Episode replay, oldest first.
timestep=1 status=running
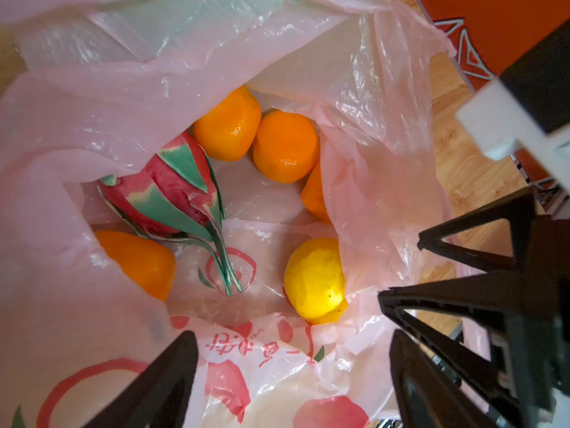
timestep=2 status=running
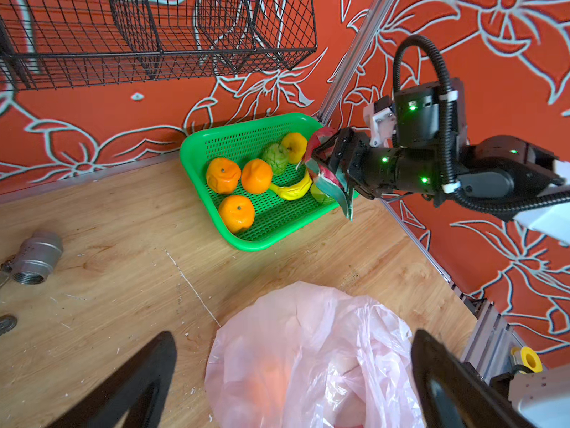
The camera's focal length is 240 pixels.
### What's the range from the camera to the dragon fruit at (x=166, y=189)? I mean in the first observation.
~0.18 metres

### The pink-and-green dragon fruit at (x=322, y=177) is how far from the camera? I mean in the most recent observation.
~0.41 metres

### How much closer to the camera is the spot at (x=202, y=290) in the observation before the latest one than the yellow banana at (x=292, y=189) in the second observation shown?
0.33 metres

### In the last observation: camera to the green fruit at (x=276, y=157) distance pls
~0.57 metres

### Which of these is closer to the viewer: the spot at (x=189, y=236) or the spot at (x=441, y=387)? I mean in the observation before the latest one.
the spot at (x=441, y=387)

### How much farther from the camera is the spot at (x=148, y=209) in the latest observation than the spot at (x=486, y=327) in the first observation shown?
0.38 metres

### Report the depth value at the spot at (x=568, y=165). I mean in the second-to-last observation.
~0.09 metres

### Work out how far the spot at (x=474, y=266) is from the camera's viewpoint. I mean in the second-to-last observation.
~0.18 metres

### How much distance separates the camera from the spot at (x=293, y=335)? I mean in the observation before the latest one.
~0.21 metres

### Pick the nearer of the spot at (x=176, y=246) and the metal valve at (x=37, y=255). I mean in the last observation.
the metal valve at (x=37, y=255)

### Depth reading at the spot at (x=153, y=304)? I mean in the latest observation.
~0.41 metres

